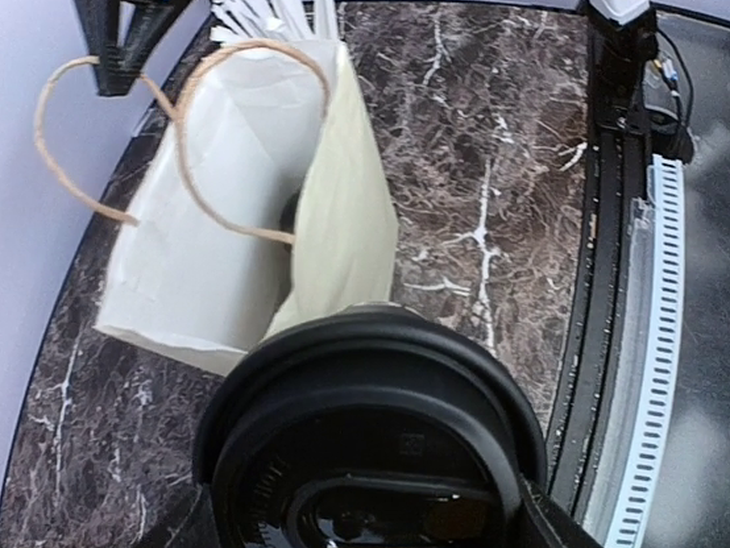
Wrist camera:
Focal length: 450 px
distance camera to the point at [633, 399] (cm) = 38
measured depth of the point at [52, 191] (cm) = 58
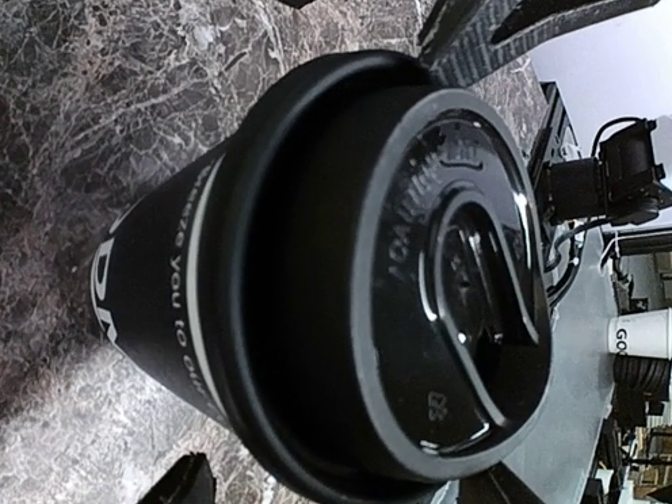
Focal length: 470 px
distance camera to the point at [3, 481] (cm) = 11
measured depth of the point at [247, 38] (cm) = 20
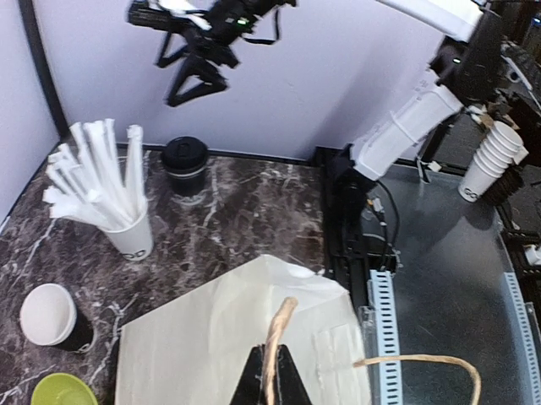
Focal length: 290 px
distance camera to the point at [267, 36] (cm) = 51
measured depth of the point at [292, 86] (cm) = 60
